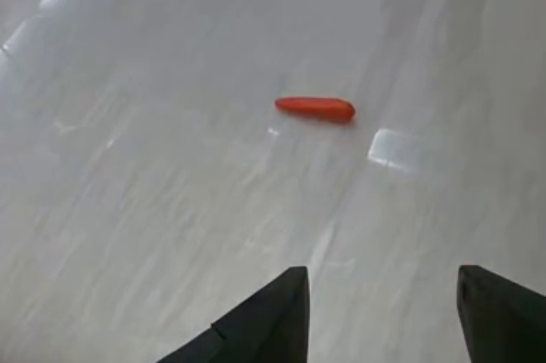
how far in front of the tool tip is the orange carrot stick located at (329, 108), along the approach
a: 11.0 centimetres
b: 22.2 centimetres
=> b
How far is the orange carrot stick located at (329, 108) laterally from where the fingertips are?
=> 1.7 centimetres left
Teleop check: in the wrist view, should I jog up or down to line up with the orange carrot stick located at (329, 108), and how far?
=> 1.3 centimetres up
